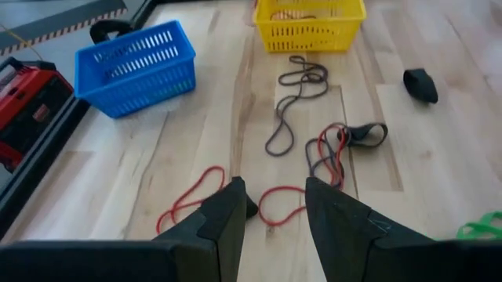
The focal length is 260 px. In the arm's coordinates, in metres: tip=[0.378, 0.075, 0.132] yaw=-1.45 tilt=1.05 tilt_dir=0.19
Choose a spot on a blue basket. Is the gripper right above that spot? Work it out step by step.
Blue basket: at (143, 56)
Going straight down, the gripper lands at: (285, 268)
Offset right in the image ~ -0.194 m
Offset up in the image ~ 0.303 m
Image right, in the arm's axes = (cos(yaw), sin(yaw)) = (cos(-1.45), sin(-1.45)) = (0.121, -0.993)
Image up, in the arm's axes = (-sin(yaw), cos(yaw)) = (0.993, 0.121)
Move = offset right * image right + offset up * image up = -0.194 * (0.121, -0.993) + 0.303 * (0.993, 0.121) = (0.277, 0.229) m
New position = tip + move = (0.378, 0.075) + (0.277, 0.229) = (0.655, 0.304) m
Distance to move = sqrt(0.277**2 + 0.229**2) = 0.359 m
Lined up (within 0.02 m)? 0.359 >= 0.02, so no
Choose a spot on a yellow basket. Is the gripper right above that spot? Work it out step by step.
Yellow basket: at (302, 24)
Going straight down, the gripper lands at: (285, 268)
Offset right in the image ~ 0.050 m
Offset up in the image ~ 0.296 m
Image right, in the arm's axes = (cos(yaw), sin(yaw)) = (cos(-1.45), sin(-1.45)) = (0.121, -0.993)
Image up, in the arm's axes = (-sin(yaw), cos(yaw)) = (0.993, 0.121)
Move = offset right * image right + offset up * image up = 0.050 * (0.121, -0.993) + 0.296 * (0.993, 0.121) = (0.300, -0.014) m
New position = tip + move = (0.378, 0.075) + (0.300, -0.014) = (0.678, 0.061) m
Distance to move = sqrt(0.300**2 + (-0.014)**2) = 0.300 m
Lined up (within 0.02 m)? 0.300 >= 0.02, so no
